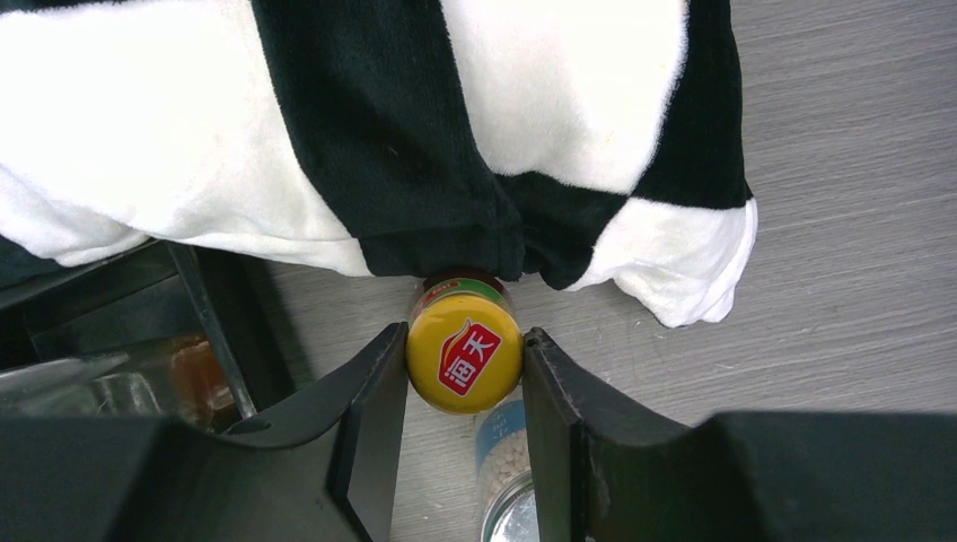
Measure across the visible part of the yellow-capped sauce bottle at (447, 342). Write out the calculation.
Real size: about 3.1 cm
Edges: (407, 342), (521, 342)
Size in the image = 521 - 407 = 114 px
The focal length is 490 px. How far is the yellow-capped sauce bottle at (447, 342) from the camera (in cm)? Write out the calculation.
Distance from the camera = focal length * real size / size in the image = 490 * 3.1 / 114 = 13.3 cm
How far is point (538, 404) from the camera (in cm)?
10.6
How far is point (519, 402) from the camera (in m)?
0.274
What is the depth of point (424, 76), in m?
0.149
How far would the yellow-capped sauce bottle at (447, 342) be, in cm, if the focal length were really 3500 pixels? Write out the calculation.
Distance from the camera = focal length * real size / size in the image = 3500 * 3.1 / 114 = 95.2 cm
